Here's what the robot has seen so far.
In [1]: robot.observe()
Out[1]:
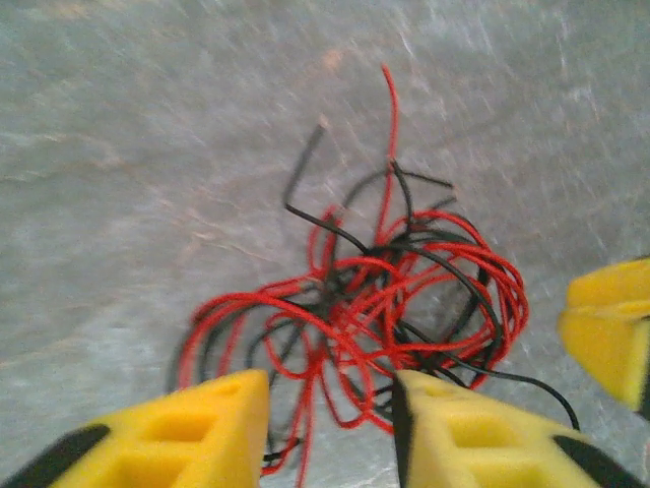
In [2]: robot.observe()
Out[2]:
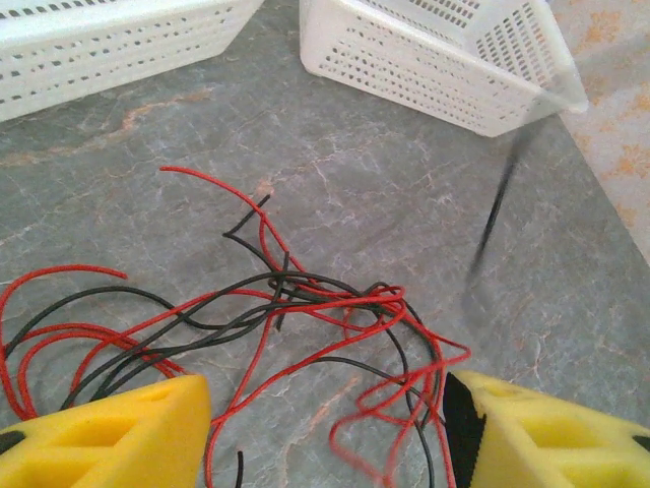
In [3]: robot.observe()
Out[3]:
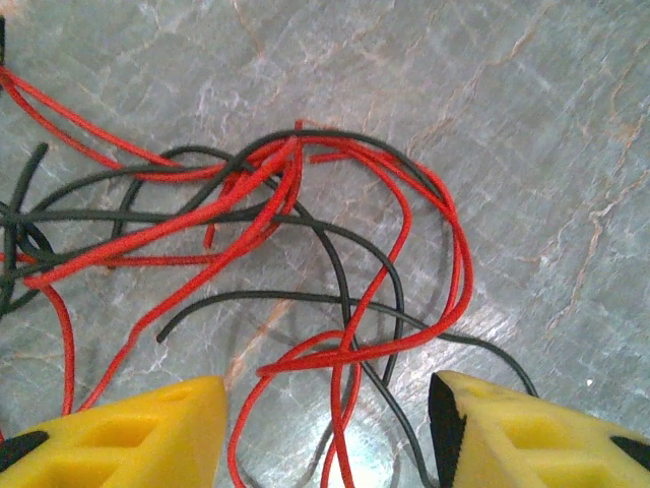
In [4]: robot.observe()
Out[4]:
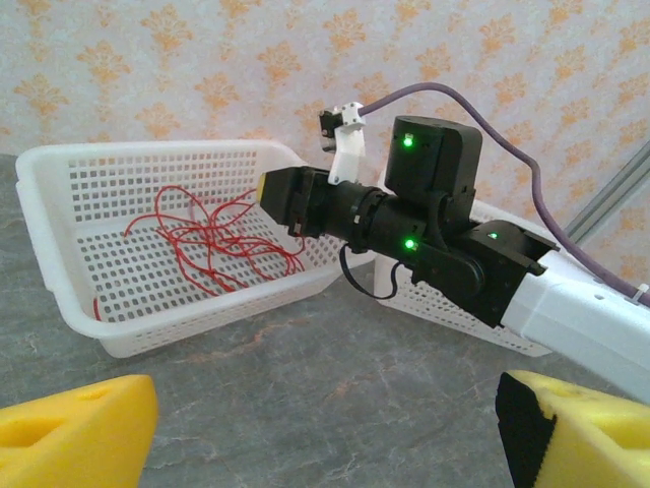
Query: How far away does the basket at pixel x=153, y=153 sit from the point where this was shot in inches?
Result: The picture puts the basket at pixel x=153, y=153 at a depth of 19.8 inches.
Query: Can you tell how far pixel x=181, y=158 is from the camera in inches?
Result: Pixel x=181, y=158 appears at a camera distance of 20.8 inches.
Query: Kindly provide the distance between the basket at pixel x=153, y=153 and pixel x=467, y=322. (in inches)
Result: Going straight from the basket at pixel x=153, y=153 to pixel x=467, y=322 covers 18.9 inches.
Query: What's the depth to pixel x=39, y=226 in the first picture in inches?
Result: The z-distance from the camera to pixel x=39, y=226 in the first picture is 8.5 inches.
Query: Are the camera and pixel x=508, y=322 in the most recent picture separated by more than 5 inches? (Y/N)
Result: Y
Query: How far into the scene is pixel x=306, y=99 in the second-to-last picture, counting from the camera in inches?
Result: Relative to the camera, pixel x=306, y=99 in the second-to-last picture sits at a depth of 7.0 inches.
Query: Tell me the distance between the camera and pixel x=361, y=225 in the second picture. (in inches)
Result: Pixel x=361, y=225 in the second picture appears at a camera distance of 14.2 inches.
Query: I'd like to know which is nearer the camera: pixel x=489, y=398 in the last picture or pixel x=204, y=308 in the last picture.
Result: Depth-wise, of pixel x=489, y=398 in the last picture and pixel x=204, y=308 in the last picture, the nearer is pixel x=204, y=308 in the last picture.
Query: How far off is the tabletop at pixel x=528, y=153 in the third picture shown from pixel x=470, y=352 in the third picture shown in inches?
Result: The actual distance between pixel x=470, y=352 in the third picture shown and the tabletop at pixel x=528, y=153 in the third picture shown is close to 3.9 inches.
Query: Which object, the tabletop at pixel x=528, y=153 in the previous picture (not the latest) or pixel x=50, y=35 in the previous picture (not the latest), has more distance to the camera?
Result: For the tabletop at pixel x=528, y=153 in the previous picture (not the latest) versus pixel x=50, y=35 in the previous picture (not the latest), the deeper object is the tabletop at pixel x=528, y=153 in the previous picture (not the latest).
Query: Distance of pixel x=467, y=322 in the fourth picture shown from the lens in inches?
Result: Along the camera's viewing axis, pixel x=467, y=322 in the fourth picture shown is 22.2 inches out.
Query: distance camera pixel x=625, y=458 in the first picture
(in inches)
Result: Pixel x=625, y=458 in the first picture appears at a camera distance of 10.4 inches.
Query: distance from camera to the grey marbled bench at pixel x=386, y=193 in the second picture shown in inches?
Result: The distance from the camera to the grey marbled bench at pixel x=386, y=193 in the second picture shown is 15.5 inches.
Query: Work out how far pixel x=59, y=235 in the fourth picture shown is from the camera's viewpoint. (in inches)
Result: The scene depth at pixel x=59, y=235 in the fourth picture shown is 15.3 inches.
